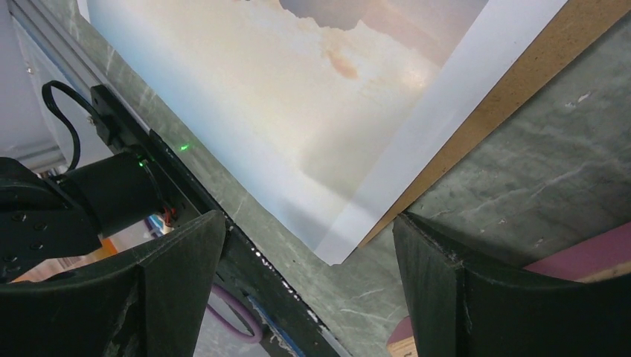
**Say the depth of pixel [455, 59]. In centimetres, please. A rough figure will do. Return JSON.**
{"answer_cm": 11}

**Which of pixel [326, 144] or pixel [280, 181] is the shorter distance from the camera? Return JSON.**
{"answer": "pixel [326, 144]"}

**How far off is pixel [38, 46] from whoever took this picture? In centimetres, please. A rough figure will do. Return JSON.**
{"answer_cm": 37}

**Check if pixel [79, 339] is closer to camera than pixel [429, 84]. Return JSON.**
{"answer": true}

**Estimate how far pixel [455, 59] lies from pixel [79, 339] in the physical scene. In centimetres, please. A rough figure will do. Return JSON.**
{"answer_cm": 12}

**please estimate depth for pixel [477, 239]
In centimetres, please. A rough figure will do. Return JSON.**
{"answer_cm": 13}

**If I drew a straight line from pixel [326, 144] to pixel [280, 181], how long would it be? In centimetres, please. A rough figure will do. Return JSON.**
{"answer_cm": 5}

